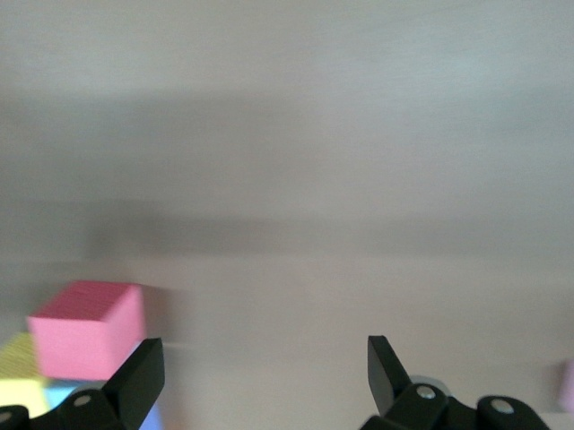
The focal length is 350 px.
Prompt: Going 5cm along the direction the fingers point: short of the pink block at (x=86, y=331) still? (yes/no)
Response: Yes.

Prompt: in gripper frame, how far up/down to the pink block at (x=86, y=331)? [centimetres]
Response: 3.9cm down.

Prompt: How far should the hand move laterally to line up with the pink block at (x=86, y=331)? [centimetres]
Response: 14.3cm left.

